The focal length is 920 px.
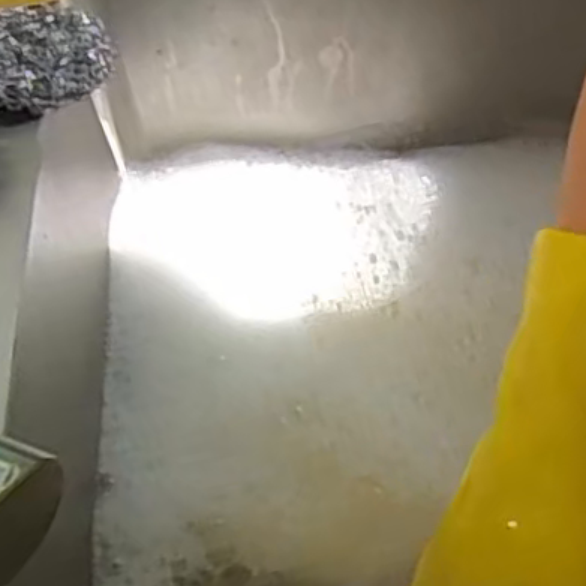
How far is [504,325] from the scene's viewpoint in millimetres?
588

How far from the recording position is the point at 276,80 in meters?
0.578

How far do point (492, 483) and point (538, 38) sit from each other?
11.89 inches

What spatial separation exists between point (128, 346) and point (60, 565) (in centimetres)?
12.9

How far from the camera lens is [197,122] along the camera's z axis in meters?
0.617

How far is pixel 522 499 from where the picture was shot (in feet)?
1.233

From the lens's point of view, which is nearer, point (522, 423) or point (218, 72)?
point (522, 423)

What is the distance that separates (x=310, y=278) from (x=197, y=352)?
9.0 cm

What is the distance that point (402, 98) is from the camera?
59.9 centimetres

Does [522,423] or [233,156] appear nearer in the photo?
[522,423]

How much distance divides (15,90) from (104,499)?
237 mm

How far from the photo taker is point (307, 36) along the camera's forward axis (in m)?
0.542

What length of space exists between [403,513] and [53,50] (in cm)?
32.0

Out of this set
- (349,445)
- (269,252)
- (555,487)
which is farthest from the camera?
(269,252)

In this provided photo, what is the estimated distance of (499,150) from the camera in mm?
640

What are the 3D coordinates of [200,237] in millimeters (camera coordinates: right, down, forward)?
(-61, -38, 618)

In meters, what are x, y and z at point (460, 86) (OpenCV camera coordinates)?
(0.111, -0.137, 0.590)

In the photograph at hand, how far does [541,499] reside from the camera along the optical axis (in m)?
0.373

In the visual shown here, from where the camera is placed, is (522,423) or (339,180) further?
(339,180)

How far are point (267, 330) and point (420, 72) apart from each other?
0.633 feet

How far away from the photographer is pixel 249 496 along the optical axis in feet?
1.803

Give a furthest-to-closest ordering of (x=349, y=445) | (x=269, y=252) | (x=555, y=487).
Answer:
(x=269, y=252)
(x=349, y=445)
(x=555, y=487)

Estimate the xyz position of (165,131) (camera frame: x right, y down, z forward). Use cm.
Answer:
(-8.7, -11.1, 62.7)
